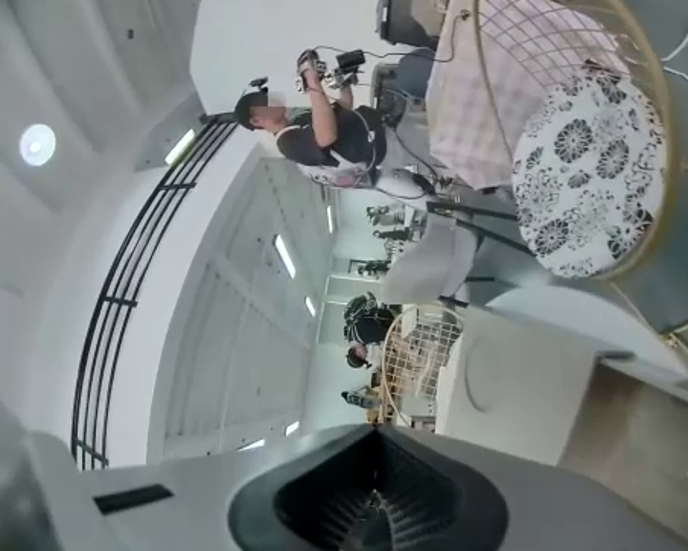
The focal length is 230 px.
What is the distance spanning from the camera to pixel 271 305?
13.588 ft

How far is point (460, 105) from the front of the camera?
0.640 m

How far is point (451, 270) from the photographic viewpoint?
88.8 cm

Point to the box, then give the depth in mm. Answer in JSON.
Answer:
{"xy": [536, 378], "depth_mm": 117}

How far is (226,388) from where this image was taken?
2.675m

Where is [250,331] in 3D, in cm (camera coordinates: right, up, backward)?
(-148.8, -83.5, -348.5)

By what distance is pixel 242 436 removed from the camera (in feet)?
9.991

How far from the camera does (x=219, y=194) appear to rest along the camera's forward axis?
2.256m

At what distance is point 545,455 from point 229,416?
371.2 cm

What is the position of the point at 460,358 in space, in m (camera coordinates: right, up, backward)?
(0.145, -0.102, -0.251)

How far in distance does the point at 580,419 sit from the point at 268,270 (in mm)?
4228

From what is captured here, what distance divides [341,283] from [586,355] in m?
5.421

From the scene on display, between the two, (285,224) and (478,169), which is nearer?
(478,169)

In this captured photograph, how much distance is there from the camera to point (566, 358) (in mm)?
94

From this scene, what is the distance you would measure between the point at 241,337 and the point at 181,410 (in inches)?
52.31

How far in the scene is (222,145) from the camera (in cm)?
294.8

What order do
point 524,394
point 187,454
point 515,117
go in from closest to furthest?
1. point 524,394
2. point 515,117
3. point 187,454

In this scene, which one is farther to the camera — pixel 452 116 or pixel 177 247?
pixel 177 247
